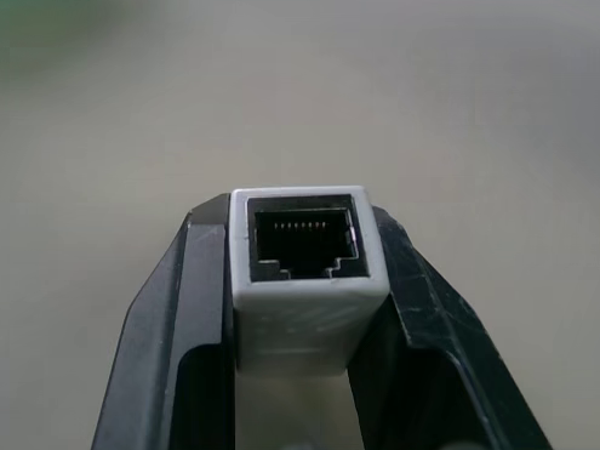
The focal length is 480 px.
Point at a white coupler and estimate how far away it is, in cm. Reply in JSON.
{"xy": [306, 283], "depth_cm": 6.5}
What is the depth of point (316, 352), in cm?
7.5
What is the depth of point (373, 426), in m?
0.069
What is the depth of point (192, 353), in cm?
5.9
